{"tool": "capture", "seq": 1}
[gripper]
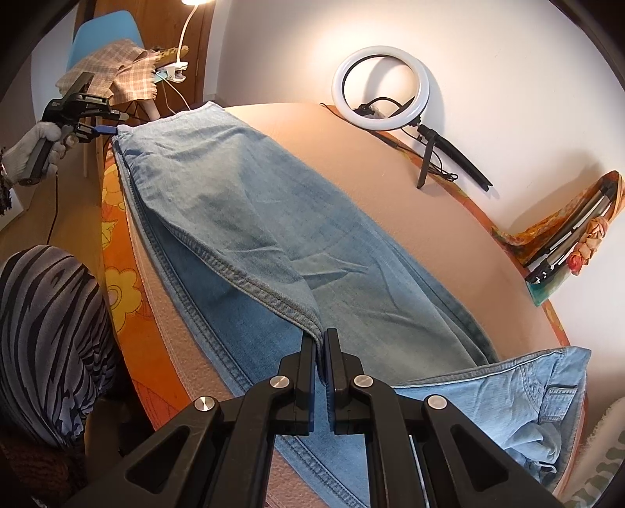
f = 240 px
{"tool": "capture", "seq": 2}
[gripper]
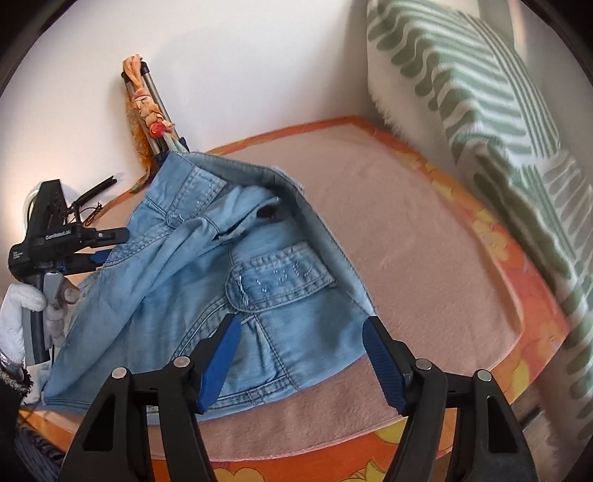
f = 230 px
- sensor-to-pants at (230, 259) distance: 21.9 cm.
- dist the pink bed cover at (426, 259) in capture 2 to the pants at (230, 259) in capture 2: 19.5 cm.
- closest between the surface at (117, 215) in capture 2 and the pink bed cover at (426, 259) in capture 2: The pink bed cover at (426, 259) in capture 2.
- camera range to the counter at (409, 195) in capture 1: 36.3 cm.
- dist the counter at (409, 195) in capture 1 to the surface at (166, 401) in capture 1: 41.8 cm.
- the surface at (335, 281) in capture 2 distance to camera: 19.3 cm.
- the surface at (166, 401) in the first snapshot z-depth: 13.6 cm.
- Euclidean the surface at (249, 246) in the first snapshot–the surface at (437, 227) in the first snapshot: 28.1 cm.
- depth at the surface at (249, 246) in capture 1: 19.9 cm.
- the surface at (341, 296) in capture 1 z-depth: 21.4 cm.
